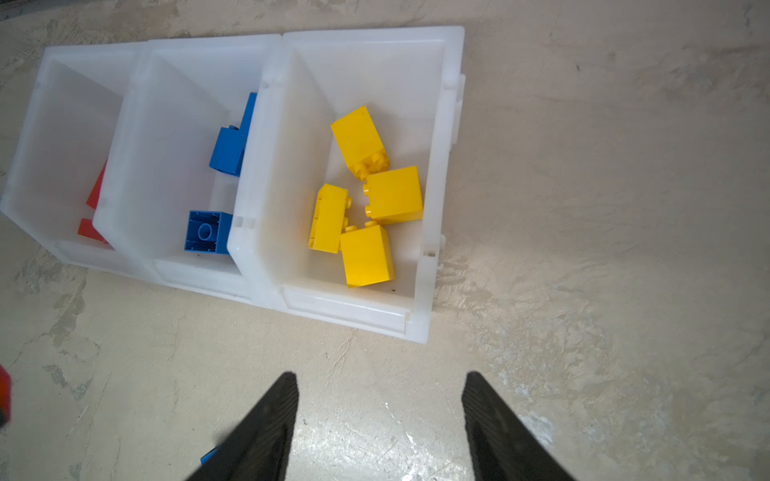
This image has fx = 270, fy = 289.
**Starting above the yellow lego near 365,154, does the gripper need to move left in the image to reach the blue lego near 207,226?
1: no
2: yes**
2

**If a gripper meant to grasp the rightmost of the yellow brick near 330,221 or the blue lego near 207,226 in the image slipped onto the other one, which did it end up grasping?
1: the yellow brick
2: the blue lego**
2

